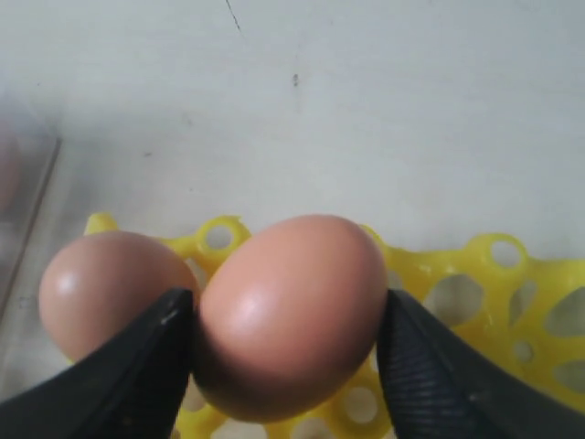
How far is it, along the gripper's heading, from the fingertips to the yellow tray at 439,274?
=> 5.2 centimeters or so.
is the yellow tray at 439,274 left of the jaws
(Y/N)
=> N
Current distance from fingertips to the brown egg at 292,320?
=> 2.6 centimeters in a straight line.
